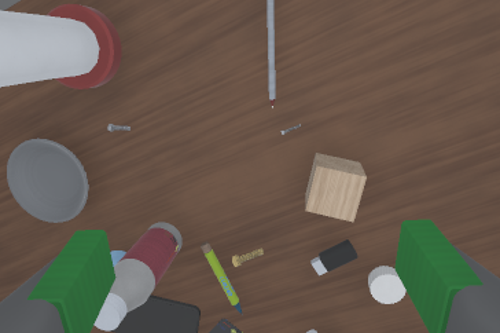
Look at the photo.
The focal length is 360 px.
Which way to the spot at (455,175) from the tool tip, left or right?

right

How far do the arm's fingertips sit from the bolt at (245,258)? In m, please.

0.345

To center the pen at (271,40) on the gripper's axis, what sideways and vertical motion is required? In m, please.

0.022 to the right, then 0.030 up

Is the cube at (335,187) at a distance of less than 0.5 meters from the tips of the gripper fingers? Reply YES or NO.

YES.

